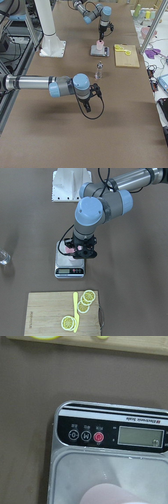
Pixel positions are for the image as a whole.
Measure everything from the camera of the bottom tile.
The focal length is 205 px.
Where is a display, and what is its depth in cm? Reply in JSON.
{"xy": [140, 436], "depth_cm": 24.1}
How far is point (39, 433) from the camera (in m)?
0.25
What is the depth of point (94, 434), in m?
0.24
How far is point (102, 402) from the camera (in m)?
0.26
